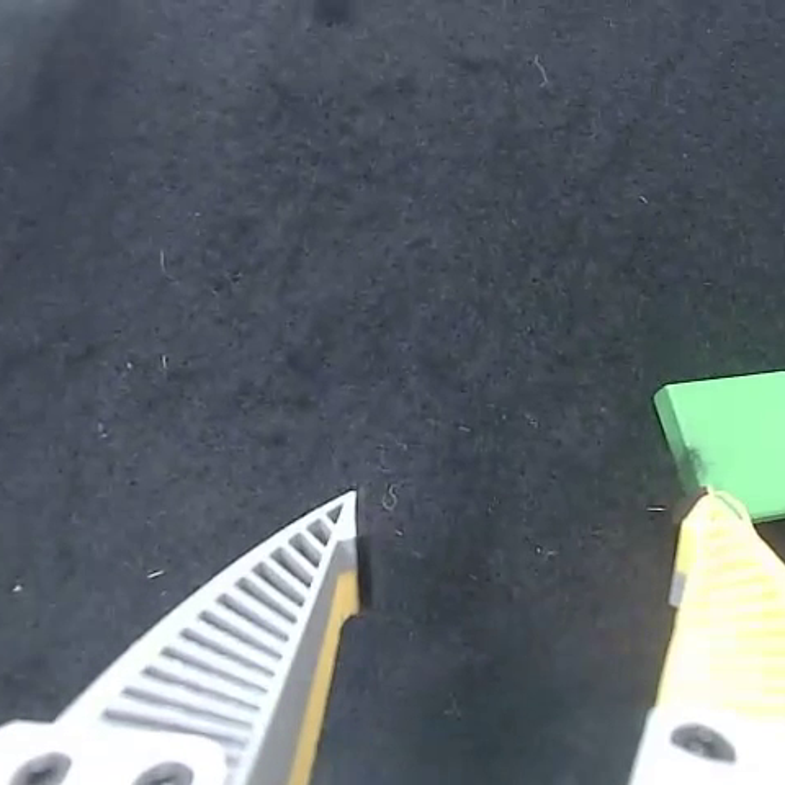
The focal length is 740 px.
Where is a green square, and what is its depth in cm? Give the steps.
Position in the image: (746, 445)
Opposite edges: (722, 378), (773, 518)
Size in the image = sqrt((773 - 722)^2 + (518 - 378)^2) = 149 px
Real size ≈ 3.4 cm
Depth = focal length * real size / size in the image = 740 * 3.4 / 149 = 16.9 cm
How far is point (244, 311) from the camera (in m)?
0.186
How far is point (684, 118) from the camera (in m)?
0.225
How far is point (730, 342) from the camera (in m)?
0.196
